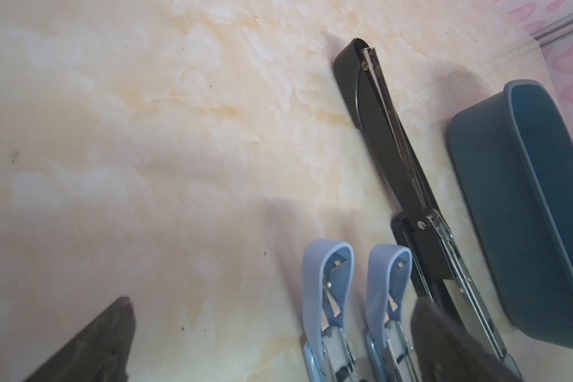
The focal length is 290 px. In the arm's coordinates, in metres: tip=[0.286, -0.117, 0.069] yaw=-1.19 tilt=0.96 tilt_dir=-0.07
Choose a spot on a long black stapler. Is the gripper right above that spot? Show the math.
Long black stapler: at (443, 282)
Going straight down, the gripper lands at: (199, 298)
Offset right in the image ~ 0.182 m
Offset up in the image ~ 0.002 m
Image right, in the arm's axes = (cos(yaw), sin(yaw)) = (cos(-1.19), sin(-1.19)) = (0.372, -0.928)
Image up, in the arm's axes = (-sin(yaw), cos(yaw)) = (0.928, 0.372)
Move = offset right * image right + offset up * image up = 0.182 * (0.372, -0.928) + 0.002 * (0.928, 0.372) = (0.070, -0.168) m
New position = tip + move = (0.286, -0.117) + (0.070, -0.168) = (0.356, -0.285) m
Length of the move = sqrt(0.070**2 + (-0.168)**2) = 0.182 m
Lined up (within 0.02 m)? 0.182 >= 0.02, so no
